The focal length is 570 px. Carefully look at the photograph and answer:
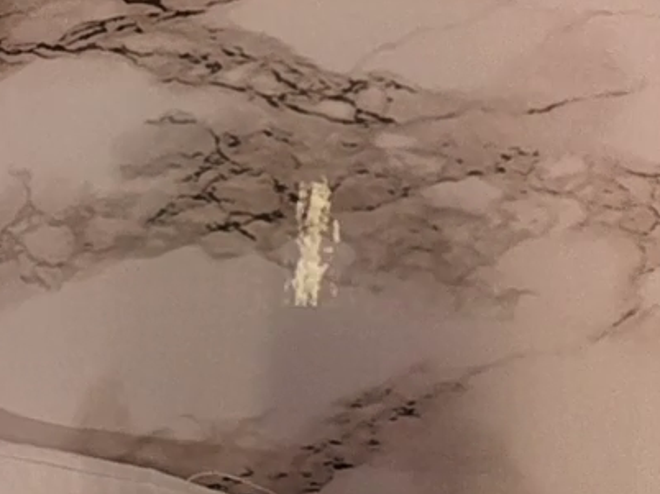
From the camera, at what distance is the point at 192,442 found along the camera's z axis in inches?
3.83

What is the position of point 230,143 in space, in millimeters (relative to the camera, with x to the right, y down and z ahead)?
(-19, -20, 108)

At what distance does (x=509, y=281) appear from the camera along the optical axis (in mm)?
102

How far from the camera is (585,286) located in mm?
102

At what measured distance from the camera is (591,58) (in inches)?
4.38

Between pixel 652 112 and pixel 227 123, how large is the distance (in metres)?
0.091

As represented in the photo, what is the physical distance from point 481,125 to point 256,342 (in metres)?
0.060

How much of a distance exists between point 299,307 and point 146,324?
2.9 centimetres

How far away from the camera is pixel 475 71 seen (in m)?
0.110

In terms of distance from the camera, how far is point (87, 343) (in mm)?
101

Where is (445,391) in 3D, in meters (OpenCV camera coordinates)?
(0.021, 0.026, 0.099)

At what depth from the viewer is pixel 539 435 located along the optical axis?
0.097 metres

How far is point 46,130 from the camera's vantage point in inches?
4.29

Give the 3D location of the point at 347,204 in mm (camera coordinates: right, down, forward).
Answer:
(3, -8, 105)

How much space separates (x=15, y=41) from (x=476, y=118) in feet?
0.345

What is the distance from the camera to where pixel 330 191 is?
106 millimetres

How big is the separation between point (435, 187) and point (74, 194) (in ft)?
0.234

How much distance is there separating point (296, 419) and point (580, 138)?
3.10 inches
